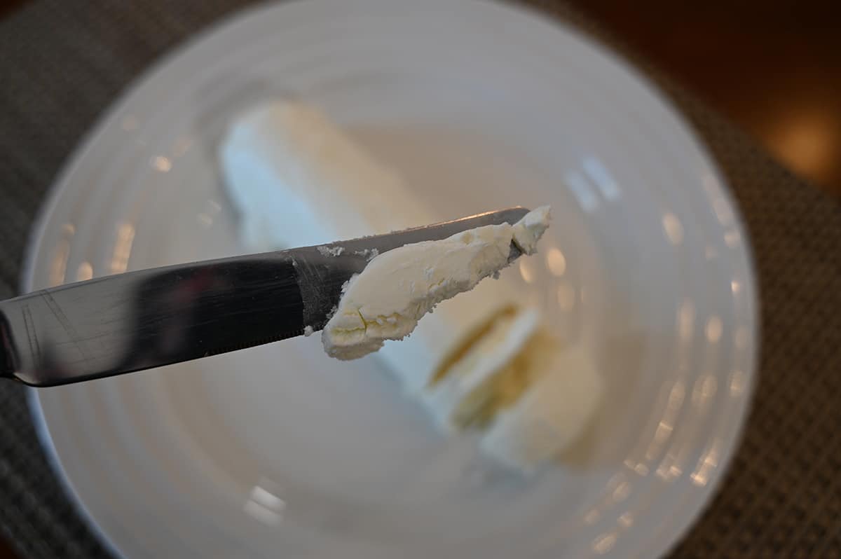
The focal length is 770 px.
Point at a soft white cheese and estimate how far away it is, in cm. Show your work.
Location: (370, 200)
Edge pixels: (235, 119), (575, 436)
Apparent size = sqrt((575 - 235)^2 + (436 - 119)^2) = 465 px
Physical size: about 11.5 cm
Distance = focal length * physical size / apparent size = 770 * 11.5 / 465 = 19.0 cm
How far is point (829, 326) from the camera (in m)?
0.22
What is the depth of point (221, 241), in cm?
20.7
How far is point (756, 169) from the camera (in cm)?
23.5
